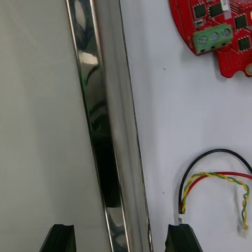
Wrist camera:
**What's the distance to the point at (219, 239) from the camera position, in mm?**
144 millimetres

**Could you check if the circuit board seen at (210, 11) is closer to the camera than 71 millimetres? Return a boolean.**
false

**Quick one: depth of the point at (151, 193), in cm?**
13.8 centimetres

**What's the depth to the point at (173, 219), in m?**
0.142 metres

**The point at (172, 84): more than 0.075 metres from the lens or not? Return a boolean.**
true

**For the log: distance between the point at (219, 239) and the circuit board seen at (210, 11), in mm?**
145 millimetres

